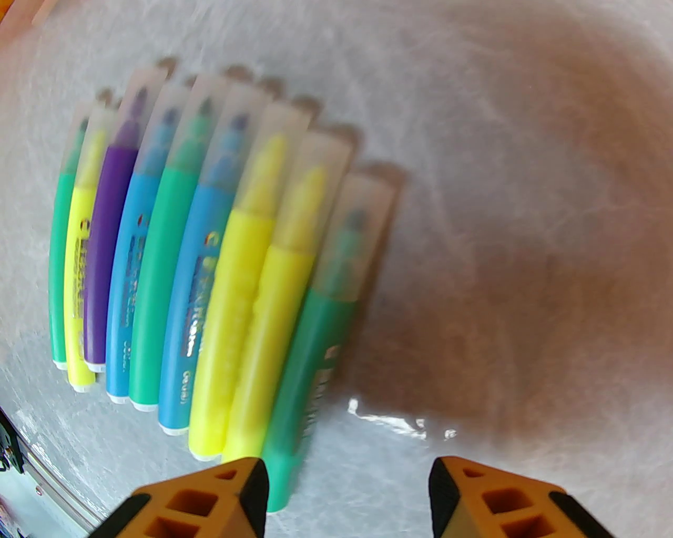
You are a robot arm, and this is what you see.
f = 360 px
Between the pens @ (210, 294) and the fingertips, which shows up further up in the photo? The pens @ (210, 294) is further up in the photo.
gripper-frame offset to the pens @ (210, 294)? It's 44 millimetres left, 33 millimetres up and 39 millimetres forward in the gripper's frame.
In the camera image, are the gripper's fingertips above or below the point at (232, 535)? In the camera image, the gripper's fingertips are above the point at (232, 535).
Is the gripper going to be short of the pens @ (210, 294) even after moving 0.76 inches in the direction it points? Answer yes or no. yes
